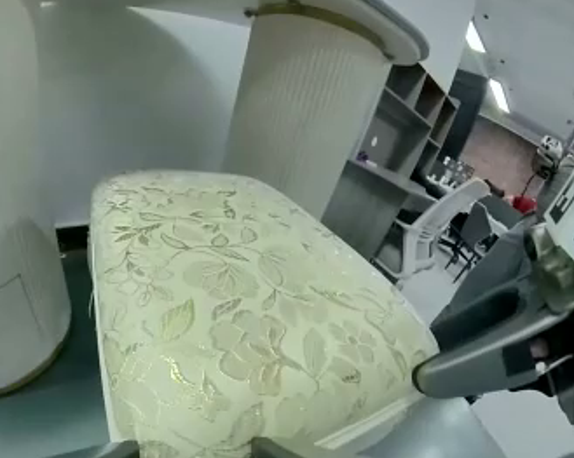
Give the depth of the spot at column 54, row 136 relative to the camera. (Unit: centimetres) 57.4 centimeters.
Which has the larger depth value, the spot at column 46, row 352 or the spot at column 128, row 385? The spot at column 46, row 352.
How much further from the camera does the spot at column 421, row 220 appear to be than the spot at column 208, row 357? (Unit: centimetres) 108.3 centimeters.
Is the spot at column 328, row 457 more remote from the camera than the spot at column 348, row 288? Nope.
